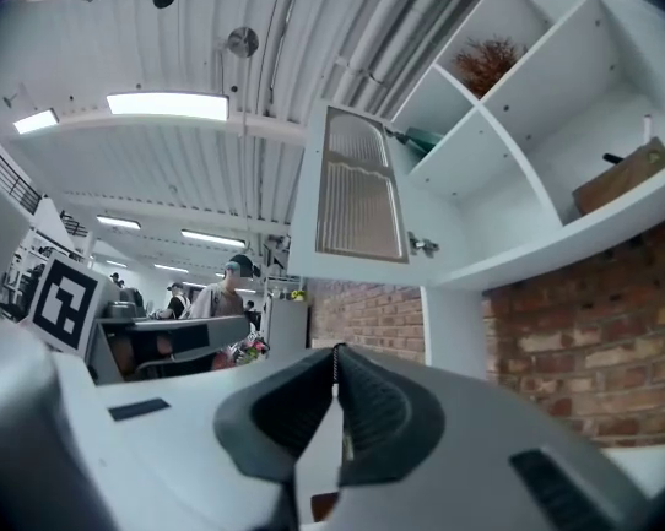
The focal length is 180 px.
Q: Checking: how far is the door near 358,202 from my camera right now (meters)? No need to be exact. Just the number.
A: 0.4
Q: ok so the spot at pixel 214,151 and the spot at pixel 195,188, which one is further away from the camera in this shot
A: spot at pixel 195,188
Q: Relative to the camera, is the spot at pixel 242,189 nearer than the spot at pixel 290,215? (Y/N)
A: Y.
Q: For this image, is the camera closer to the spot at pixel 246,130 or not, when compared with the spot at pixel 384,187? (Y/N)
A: N.
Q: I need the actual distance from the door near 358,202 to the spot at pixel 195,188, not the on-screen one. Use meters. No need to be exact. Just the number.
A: 3.0
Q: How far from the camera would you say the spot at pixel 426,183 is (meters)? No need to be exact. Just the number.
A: 0.5
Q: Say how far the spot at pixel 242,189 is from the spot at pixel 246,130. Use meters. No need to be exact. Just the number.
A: 1.2
